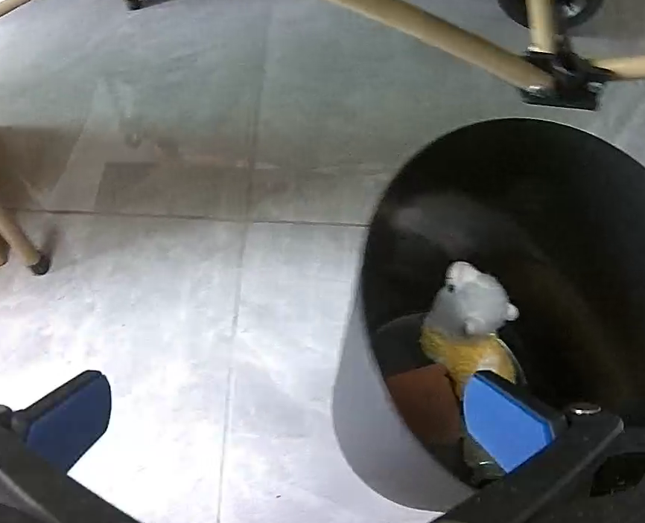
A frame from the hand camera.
Find the depth of the plush toy seen at (471, 299). In inches, please. Answer in JSON.
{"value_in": 17.0}
How far does the black round trash bin seen at (620, 219) lie from the point of view of this shot in inches? Answer in JSON.
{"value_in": 12.9}
Estimate the distance between the camera and the surface at (274, 321). In inches, please. Answer in JSON.
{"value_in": 21.1}
